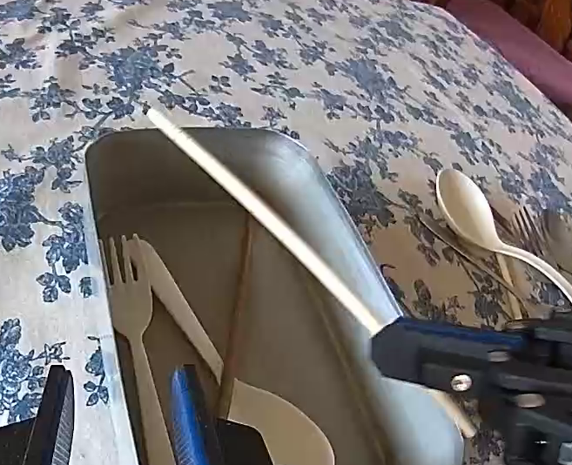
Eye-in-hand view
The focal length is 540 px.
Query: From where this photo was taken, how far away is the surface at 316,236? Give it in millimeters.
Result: approx. 290 mm
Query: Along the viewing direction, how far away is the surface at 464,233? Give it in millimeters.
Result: approx. 357 mm
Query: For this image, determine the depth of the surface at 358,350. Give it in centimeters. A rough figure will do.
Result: approx. 27 cm
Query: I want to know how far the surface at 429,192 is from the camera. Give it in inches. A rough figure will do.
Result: approx. 16 in
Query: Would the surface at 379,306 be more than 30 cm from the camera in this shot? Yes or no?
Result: no
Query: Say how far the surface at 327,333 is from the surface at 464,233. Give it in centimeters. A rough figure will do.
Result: approx. 14 cm
